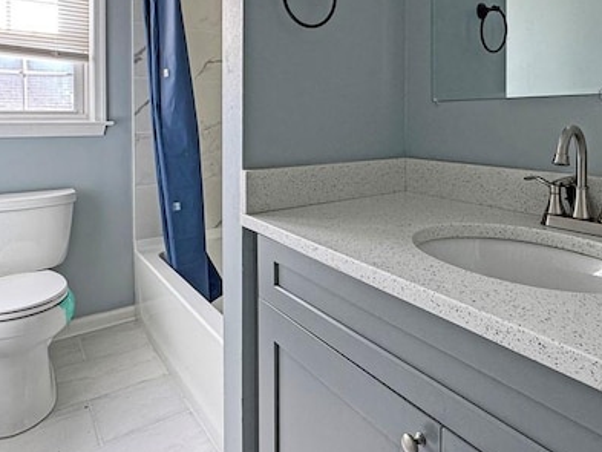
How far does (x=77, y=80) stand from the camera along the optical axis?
2461 millimetres

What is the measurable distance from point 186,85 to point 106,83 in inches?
21.5

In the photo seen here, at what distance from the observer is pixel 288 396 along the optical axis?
1.12 meters

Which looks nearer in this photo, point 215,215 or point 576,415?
point 576,415

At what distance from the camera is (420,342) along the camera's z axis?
0.74m

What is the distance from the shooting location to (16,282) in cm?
203

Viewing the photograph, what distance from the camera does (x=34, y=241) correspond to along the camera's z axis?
226 cm

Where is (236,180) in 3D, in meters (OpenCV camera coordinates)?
(-0.17, -0.12, 1.23)

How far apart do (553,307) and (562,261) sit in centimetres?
44

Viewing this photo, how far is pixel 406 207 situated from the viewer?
125cm

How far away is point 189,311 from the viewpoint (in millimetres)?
1974

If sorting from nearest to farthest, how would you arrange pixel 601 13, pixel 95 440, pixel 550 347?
pixel 550 347 → pixel 601 13 → pixel 95 440

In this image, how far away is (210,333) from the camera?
179cm

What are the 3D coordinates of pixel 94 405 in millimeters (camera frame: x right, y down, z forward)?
(-834, 714, 2033)

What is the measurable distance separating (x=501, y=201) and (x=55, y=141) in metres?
2.16

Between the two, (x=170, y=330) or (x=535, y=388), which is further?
(x=170, y=330)

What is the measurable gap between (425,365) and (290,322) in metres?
0.40

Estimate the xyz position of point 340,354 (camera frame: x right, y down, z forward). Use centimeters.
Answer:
(8, 24, 92)

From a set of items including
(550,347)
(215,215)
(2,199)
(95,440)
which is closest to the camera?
(550,347)

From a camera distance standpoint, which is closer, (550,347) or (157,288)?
(550,347)

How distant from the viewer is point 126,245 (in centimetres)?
272

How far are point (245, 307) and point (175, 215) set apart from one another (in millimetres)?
1252

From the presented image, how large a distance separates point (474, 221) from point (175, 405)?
1498 millimetres
